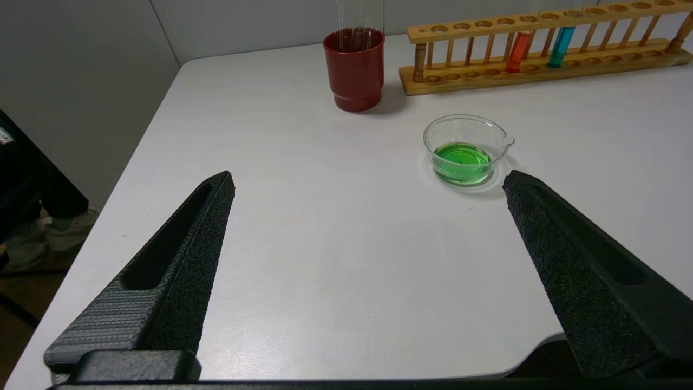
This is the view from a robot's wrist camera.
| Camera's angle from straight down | 44 degrees |
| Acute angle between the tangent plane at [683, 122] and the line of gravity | 90 degrees |
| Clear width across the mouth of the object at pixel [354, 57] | 7.1 centimetres |
